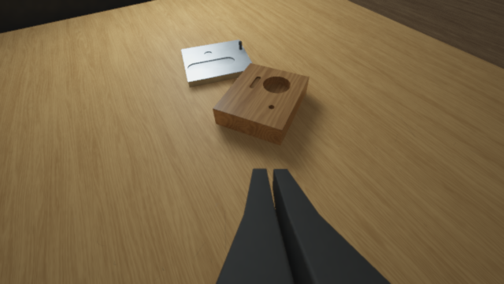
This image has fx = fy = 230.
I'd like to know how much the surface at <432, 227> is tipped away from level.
about 0 degrees
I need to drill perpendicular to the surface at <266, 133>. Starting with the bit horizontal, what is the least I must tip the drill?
about 0 degrees
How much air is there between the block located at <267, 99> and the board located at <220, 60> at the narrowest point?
about 1 cm
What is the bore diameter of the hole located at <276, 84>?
about 5 cm
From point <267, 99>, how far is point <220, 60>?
about 21 cm
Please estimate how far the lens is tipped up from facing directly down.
about 39 degrees
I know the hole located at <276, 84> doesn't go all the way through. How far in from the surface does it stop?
about 2 cm
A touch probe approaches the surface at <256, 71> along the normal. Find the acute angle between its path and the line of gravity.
about 0 degrees
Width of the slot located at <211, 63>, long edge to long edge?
about 3 cm
